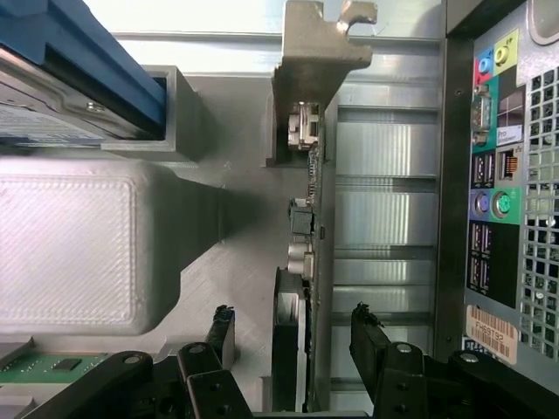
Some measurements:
1. Checking: how far is the upright gpu at pixel x=293, y=358 from my camera right now? Give it in cm.
11.9 centimeters
2. Locate a scale with one point.
not in view
